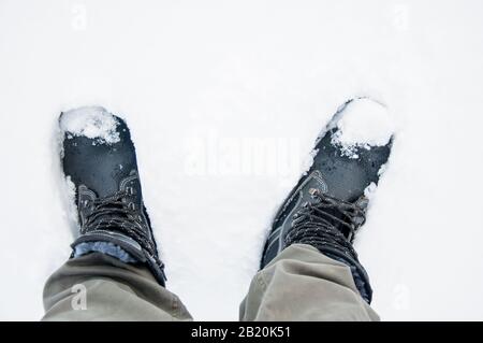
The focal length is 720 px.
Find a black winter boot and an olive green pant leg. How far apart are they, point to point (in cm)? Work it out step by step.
Black winter boot: at (330, 200), depth ≈ 109.6 cm
Olive green pant leg: at (108, 293), depth ≈ 83.5 cm
Gap in the image plane ≈ 30.4 cm
Depth gap = 109.6 − 83.5 = 26.1 cm
Straight-line distance = √(gap in the image plane² + depth gap²) = √(30.4² + 26.1²) = 40.1 cm
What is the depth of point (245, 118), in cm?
107.3
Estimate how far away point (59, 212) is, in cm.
109.6
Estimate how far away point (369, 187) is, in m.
1.122
